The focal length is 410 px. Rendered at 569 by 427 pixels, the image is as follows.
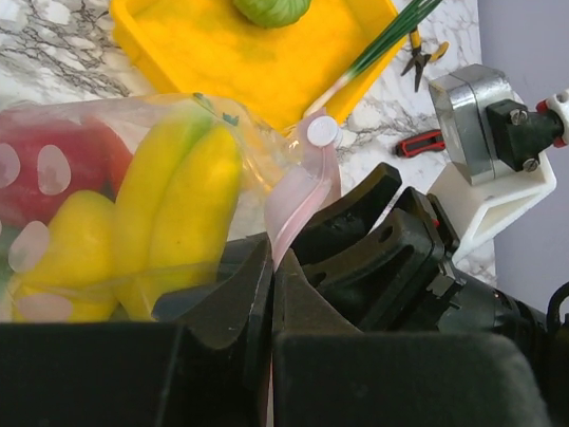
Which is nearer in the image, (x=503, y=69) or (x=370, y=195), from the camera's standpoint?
(x=370, y=195)

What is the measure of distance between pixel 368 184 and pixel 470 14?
2.819ft

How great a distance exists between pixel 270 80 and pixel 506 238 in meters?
0.633

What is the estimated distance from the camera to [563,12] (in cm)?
78.3

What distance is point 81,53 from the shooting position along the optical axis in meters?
0.392

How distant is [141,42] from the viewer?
1.200ft

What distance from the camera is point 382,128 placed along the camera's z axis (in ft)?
2.157

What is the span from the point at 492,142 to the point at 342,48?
0.500 m

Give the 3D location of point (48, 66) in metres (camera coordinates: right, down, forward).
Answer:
(-0.215, -0.134, 0.374)

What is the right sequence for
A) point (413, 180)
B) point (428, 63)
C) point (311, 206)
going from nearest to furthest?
point (311, 206)
point (413, 180)
point (428, 63)

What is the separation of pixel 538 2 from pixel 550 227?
0.458 meters

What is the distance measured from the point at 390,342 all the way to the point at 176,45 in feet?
1.557

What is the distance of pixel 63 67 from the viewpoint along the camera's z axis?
382 mm

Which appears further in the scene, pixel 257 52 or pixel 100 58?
pixel 257 52

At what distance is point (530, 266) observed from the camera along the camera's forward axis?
828mm

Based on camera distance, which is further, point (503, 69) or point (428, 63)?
point (503, 69)

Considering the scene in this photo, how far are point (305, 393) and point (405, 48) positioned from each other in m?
0.771

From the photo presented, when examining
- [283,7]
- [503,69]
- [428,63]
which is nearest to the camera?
[283,7]

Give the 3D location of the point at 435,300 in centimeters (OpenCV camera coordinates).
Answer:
(5.7, 3.3, 15.4)

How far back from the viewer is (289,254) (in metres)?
0.132

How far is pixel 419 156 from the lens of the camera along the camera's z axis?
71.2 centimetres

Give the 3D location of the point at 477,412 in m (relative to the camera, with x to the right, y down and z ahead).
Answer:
(0.014, 0.015, 0.030)

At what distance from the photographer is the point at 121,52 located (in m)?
0.414
